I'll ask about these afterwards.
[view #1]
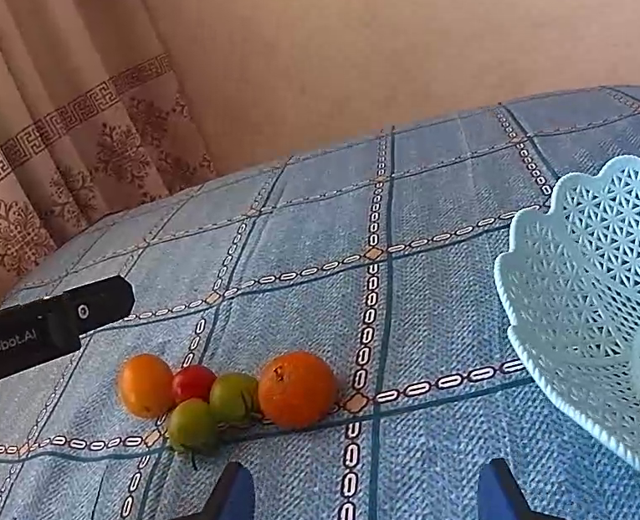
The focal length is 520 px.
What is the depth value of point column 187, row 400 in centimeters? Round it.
26 cm
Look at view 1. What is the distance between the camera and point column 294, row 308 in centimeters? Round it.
34 cm
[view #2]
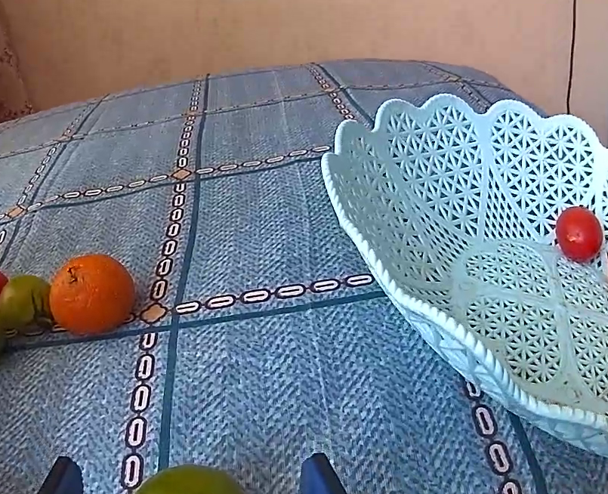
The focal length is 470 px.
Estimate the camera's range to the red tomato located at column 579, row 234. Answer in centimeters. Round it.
20 cm
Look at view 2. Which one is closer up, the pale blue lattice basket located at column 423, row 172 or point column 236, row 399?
point column 236, row 399
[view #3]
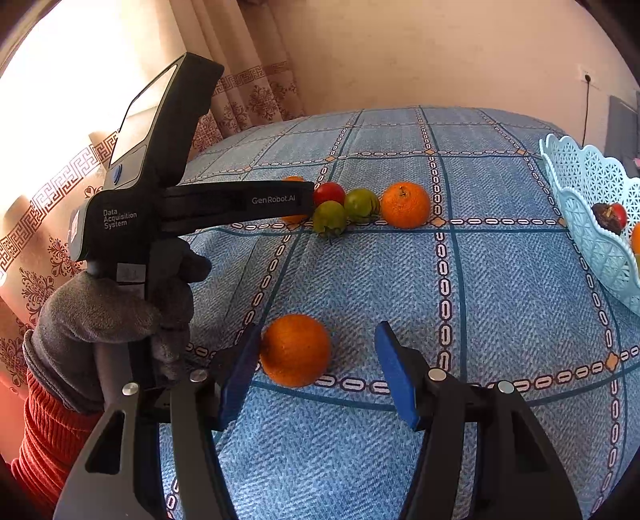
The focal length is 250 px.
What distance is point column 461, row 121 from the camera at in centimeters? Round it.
31 cm
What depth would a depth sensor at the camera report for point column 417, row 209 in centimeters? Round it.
16 cm
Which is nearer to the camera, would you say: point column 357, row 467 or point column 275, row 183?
point column 357, row 467
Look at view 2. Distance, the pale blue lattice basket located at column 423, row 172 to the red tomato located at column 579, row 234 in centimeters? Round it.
9 cm
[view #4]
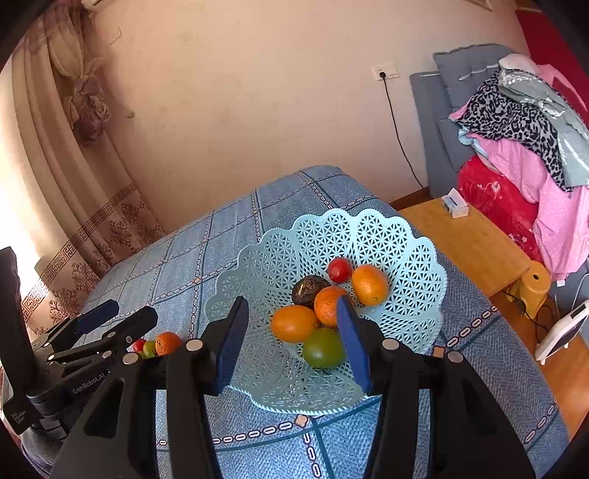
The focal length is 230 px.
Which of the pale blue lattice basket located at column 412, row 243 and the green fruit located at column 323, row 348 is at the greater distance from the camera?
the pale blue lattice basket
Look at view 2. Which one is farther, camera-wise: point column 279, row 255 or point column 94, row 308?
point column 279, row 255
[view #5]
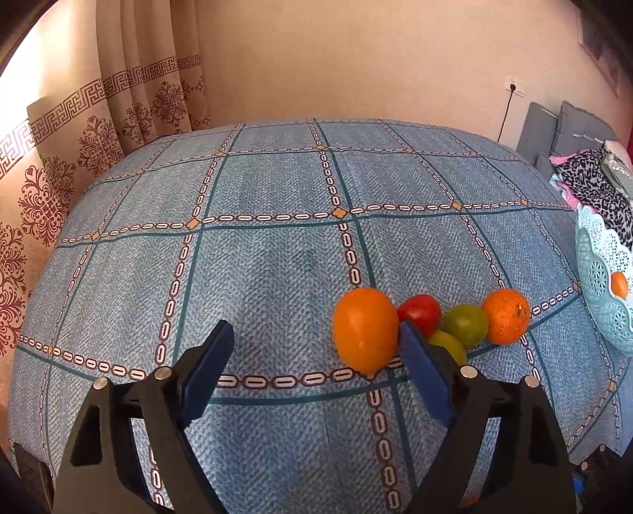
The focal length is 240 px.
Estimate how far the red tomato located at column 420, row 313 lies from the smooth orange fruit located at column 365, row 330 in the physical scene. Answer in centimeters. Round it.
4 cm
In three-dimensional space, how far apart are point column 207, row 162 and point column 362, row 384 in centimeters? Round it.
28 cm
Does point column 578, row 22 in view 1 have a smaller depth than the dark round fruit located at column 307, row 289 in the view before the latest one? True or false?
false
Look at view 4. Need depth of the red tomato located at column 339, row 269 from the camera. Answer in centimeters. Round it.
24 cm
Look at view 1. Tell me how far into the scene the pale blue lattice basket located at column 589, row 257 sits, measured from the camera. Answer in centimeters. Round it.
22 cm
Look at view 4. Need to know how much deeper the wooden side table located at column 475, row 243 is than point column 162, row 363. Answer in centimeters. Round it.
62 cm
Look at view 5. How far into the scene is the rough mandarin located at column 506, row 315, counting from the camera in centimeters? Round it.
11 cm
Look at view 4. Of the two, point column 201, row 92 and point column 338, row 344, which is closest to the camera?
point column 338, row 344
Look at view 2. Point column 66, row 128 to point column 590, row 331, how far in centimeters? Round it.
46 cm
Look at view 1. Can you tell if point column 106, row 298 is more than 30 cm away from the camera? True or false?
false
